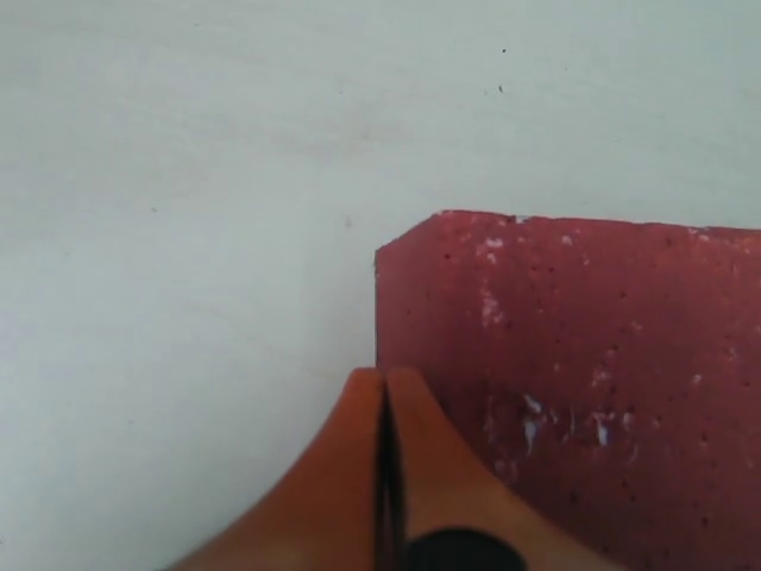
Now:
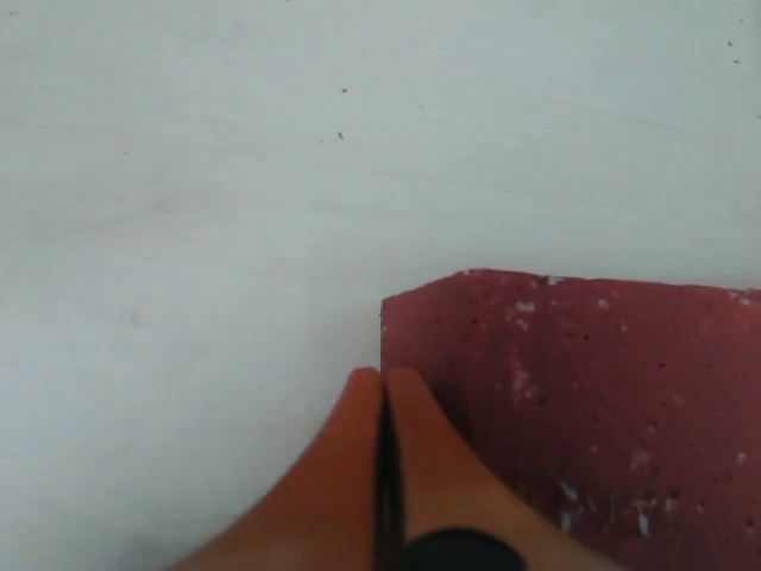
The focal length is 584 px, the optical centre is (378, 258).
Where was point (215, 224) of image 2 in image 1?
[398, 155]
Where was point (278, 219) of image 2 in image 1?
[445, 155]
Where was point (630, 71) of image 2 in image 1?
[736, 52]
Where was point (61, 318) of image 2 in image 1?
[288, 217]
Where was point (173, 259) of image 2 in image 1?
[367, 180]
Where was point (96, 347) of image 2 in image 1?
[313, 242]
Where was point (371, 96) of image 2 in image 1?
[520, 59]
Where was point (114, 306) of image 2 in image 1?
[326, 212]
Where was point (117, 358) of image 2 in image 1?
[327, 252]
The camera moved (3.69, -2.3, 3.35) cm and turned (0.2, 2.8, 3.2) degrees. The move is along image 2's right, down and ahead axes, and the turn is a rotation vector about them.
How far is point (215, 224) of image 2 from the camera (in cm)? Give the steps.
Match in image 1: (398, 155)
Lens distortion: small
With the camera's turn undone = (398, 155) rotated by (-0.2, -2.8, -3.2) degrees = (364, 157)
Shift in x = 364 - 215 = 149 px
Pixels from centre = 364 - 378 = -14 px
Depth = (focal length * move right - pixels from centre * move ahead) / shift = (584 * 3.69 - (-14) * 3.35) / 149 = (2154.96 - (-46.9)) / 149 = 2201.86 / 149 = 14.8 cm
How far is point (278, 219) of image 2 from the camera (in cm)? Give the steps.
Match in image 1: (445, 155)
Lens distortion: small
With the camera's turn undone = (445, 155) rotated by (-0.2, -2.8, -3.2) degrees = (410, 155)
Shift in x = 410 - 278 = 132 px
Pixels from centre = 410 - 378 = 32 px
Depth = (focal length * move right - pixels from centre * move ahead) / shift = (584 * 3.69 - 32 * 3.35) / 132 = (2154.96 - 107.2) / 132 = 2047.76 / 132 = 15.5 cm
